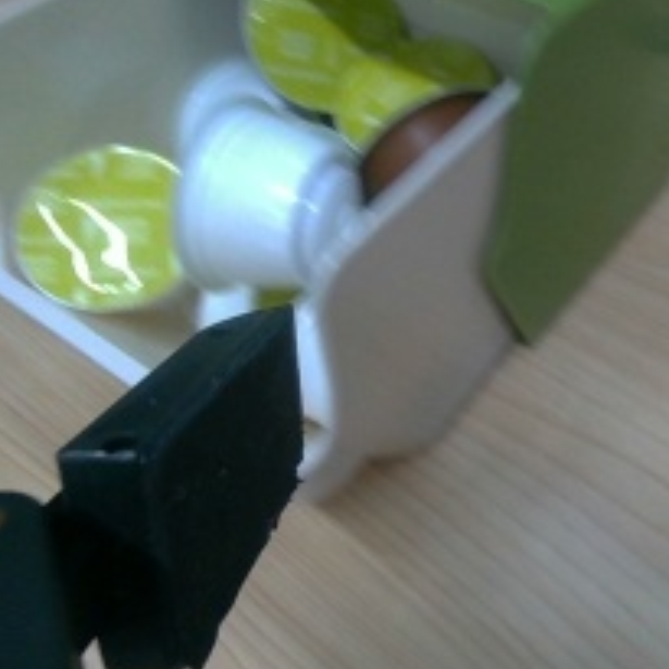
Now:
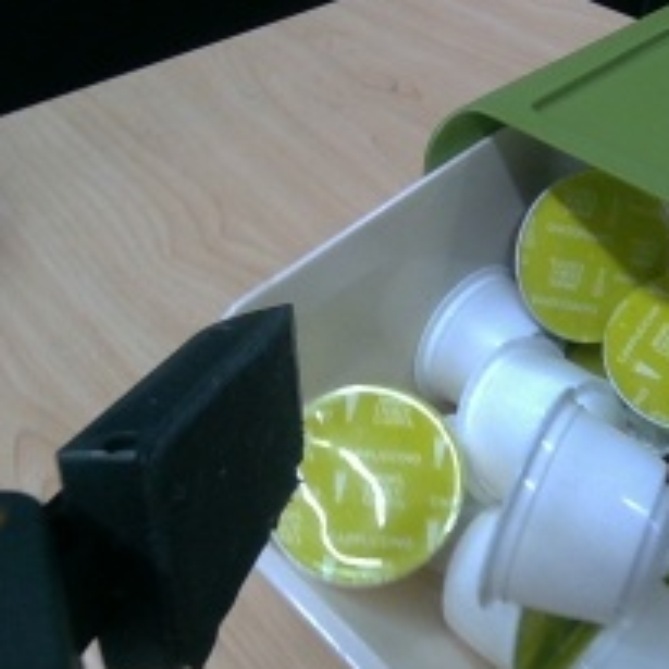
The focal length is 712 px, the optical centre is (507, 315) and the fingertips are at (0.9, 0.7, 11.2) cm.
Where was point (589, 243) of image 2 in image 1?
[316, 16]
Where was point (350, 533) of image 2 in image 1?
[100, 268]
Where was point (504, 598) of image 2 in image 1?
[225, 280]
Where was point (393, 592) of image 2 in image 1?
[150, 315]
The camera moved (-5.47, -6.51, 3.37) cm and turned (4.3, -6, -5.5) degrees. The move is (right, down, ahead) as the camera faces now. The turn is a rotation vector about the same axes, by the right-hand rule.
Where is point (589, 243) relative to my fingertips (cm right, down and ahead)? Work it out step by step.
In image 1: (316, 16)
Lens distortion: small
Without the rotation = (316, 16) rotated by (-4.3, 6, 5.5) degrees = (424, 70)
Shift in y = 70 − 243 = -173 px
Pixels from centre = 70 − 315 = -245 px
Depth = (focal length × move down − pixels from centre × move ahead) / shift = (712 × (-6.51) − (-245) × 3.37) / (-173) = (-4635.12 − (-825.65)) / (-173) = -3809.47 / (-173) = 22.0 cm
Right of the camera = (x − centre x) × depth / focal length = (589 − 507) × 22.0 / 712 = 2.5 cm
Down from the camera = (y − centre y) × depth / focal length = (243 − 315) × 22.0 / 712 = -2.2 cm
From the fingertips = (right, down, depth) − fingertips = (2.5, -2.2, 22.0) − (0.9, 0.7, 11.2) = (1.6, -2.9, 10.8) cm
Between the fingers? no
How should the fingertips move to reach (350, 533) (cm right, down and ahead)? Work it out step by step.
In image 1: (100, 268)
Lens distortion: small
Without the rotation = (100, 268) rotated by (-4.3, 6, 5.5) degrees = (198, 289)
Shift in y = 289 − 533 = -244 px
Pixels from centre = 289 − 315 = -26 px
Depth = (focal length × move down − pixels from centre × move ahead) / shift = (712 × (-6.51) − (-26) × 3.37) / (-244) = (-4635.12 − (-87.62)) / (-244) = -4547.5 / (-244) = 18.6 cm
Right of the camera = (x − centre x) × depth / focal length = (350 − 507) × 18.6 / 712 = -4.1 cm
Down from the camera = (y − centre y) × depth / focal length = (533 − 315) × 18.6 / 712 = 5.7 cm
From the fingertips = (right, down, depth) − fingertips = (-4.1, 5.7, 18.6) − (0.9, 0.7, 11.2) = (-5.0, 5.0, 7.4) cm
Between the fingers? no
